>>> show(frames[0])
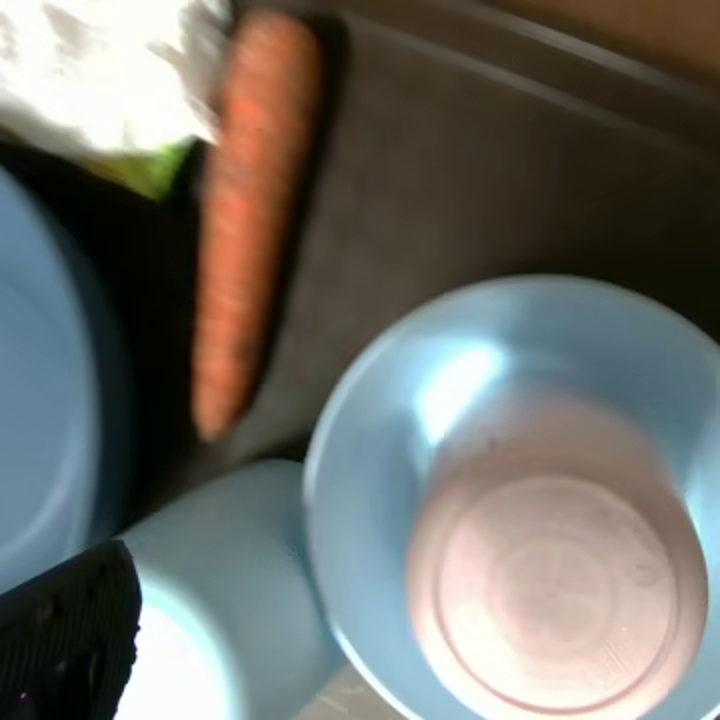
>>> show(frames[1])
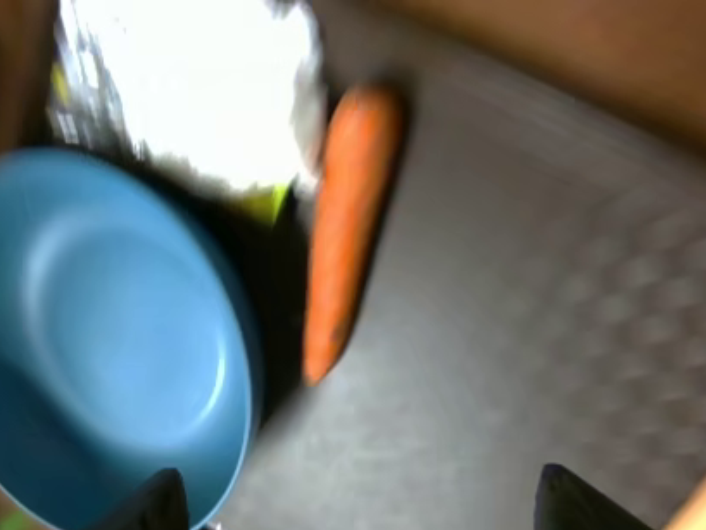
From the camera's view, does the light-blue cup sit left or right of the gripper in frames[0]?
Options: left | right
right
